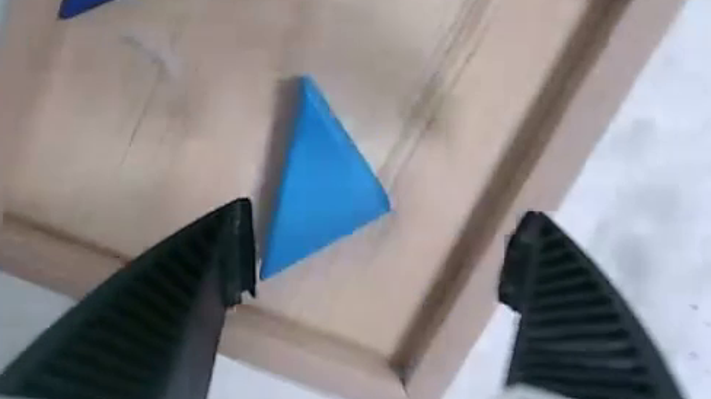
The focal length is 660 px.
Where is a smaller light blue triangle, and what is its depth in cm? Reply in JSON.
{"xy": [330, 194], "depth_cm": 14.0}
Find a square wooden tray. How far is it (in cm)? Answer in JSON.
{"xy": [475, 22], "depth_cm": 12.8}
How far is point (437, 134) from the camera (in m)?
0.136
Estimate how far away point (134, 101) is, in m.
0.137
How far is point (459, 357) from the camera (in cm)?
15.1
